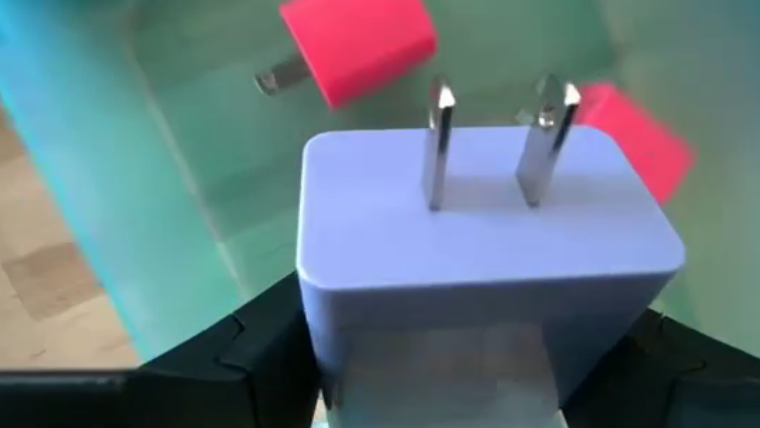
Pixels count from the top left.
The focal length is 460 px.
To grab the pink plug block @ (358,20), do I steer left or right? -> I'd say left.
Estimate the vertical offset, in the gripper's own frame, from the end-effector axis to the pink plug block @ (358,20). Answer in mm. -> Go 62 mm up.
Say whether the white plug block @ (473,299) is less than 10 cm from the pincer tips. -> yep
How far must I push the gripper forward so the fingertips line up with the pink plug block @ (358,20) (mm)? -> 55 mm in the pointing direction.
